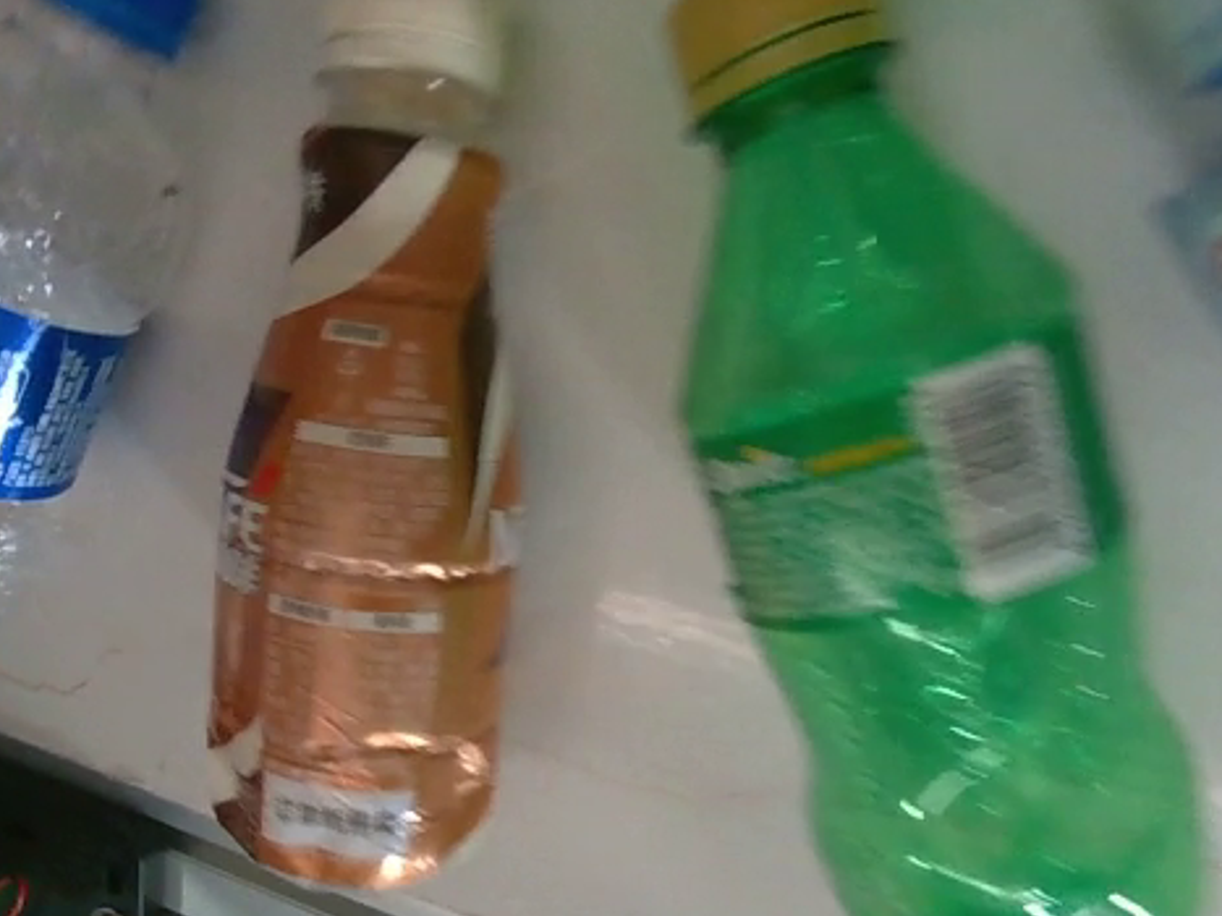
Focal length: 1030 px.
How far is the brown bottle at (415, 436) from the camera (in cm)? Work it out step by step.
Physical size ≈ 5.0 cm
Edge pixels: (236, 427), (513, 441)
Size in pixels = √((513 - 236)² + (441 - 427)²) = 277 px
Depth = focal length × physical size / size in pixels = 1030 × 5.0 / 277 = 18.6 cm
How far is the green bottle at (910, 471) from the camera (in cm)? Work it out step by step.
Physical size ≈ 5.4 cm
Edge pixels: (717, 522), (1100, 422)
Size in pixels = √((1100 - 717)² + (522 - 422)²) = 396 px
Depth = focal length × physical size / size in pixels = 1030 × 5.4 / 396 = 14.0 cm
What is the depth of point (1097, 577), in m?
0.140
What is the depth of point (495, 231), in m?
0.204
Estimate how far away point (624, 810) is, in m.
0.238
